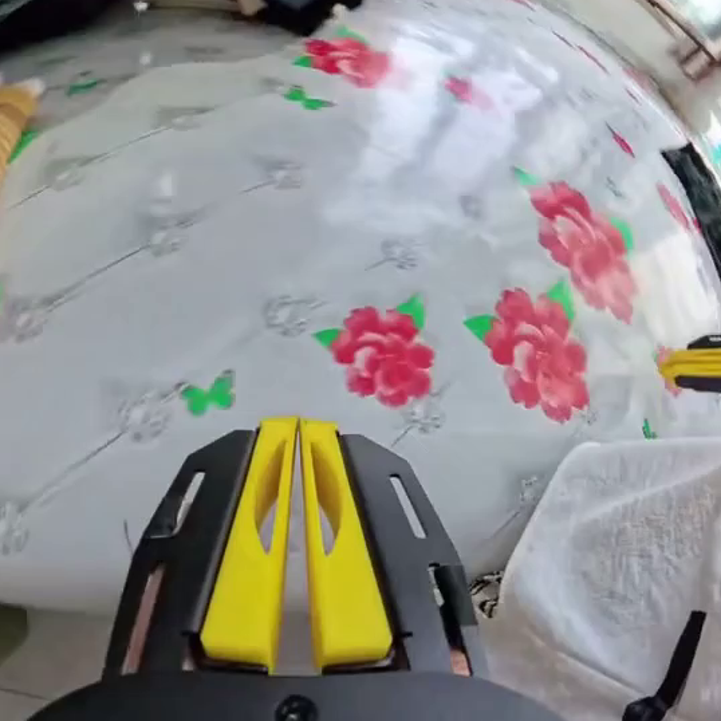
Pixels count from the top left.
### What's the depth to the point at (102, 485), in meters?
0.217 m.

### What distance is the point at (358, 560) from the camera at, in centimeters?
7.2 cm.

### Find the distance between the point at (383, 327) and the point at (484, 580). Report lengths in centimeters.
24.4 cm.

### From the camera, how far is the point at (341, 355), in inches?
12.4 in.

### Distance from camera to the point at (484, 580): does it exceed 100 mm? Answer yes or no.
Yes.

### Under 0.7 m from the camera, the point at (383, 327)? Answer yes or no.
Yes.

